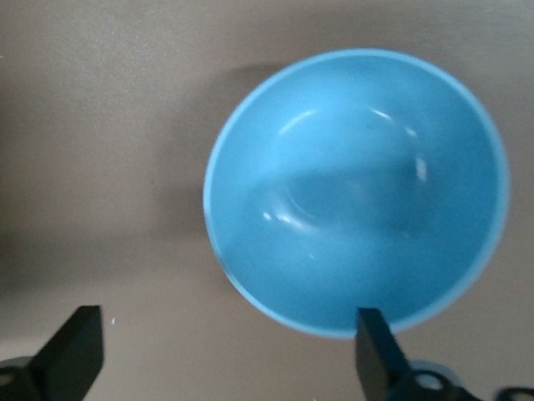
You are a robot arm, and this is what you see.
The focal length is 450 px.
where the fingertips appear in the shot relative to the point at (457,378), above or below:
above
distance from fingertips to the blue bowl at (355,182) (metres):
0.109
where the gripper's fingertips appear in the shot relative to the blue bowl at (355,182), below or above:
below
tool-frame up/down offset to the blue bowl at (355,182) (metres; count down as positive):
-0.046
